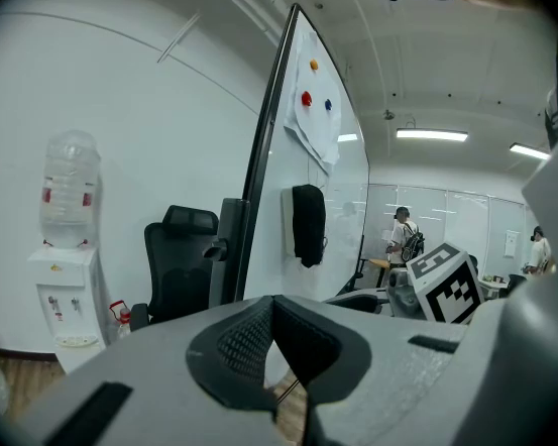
farther of point <372, 283> and point <241, 91>	point <372, 283>
point <260, 91> depth	4.2 feet
point <386, 98> range from camera	6.6 feet
closer: point <256, 96> or point <246, 206>	point <246, 206>
3D distance between point <372, 283> and point <241, 91>	11.8 feet
real distance point <386, 98> to point <260, 91>	8.1 feet
point <256, 96> distance from point <246, 206>	5.5 feet
estimated depth of point <400, 315>	0.4 feet
